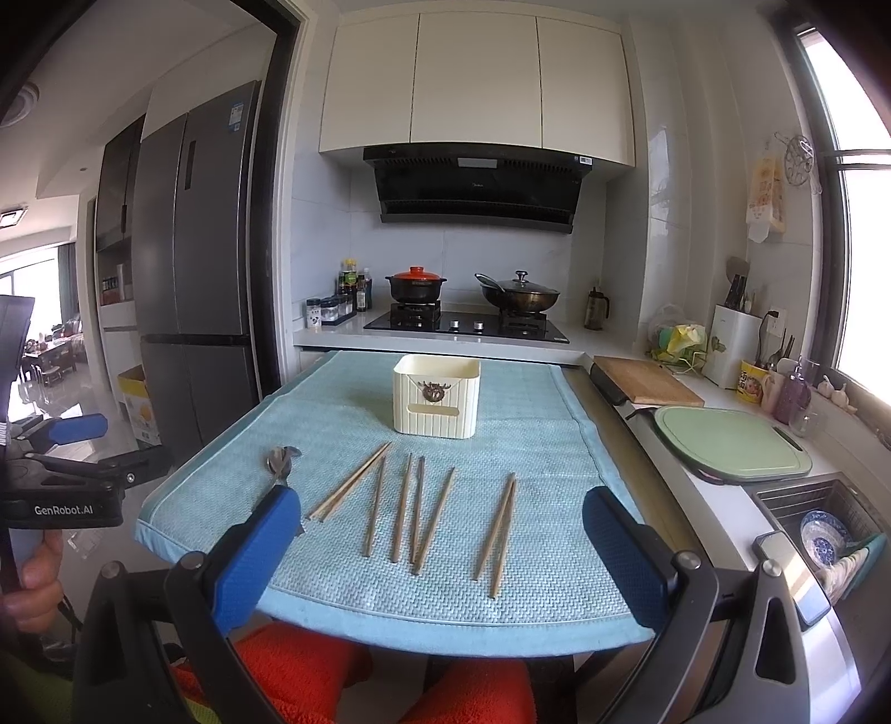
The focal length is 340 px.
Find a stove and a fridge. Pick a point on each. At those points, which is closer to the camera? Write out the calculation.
Stove: at (412, 318), depth ≈ 134.9 cm
Fridge: at (190, 197), depth ≈ 96.4 cm
Compare the depths: 96.4 < 134.9
Closer: fridge
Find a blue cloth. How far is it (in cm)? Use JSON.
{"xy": [558, 604], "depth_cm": 31.1}
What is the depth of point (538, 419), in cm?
73.9
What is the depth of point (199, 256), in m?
1.052
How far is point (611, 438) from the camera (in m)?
0.669
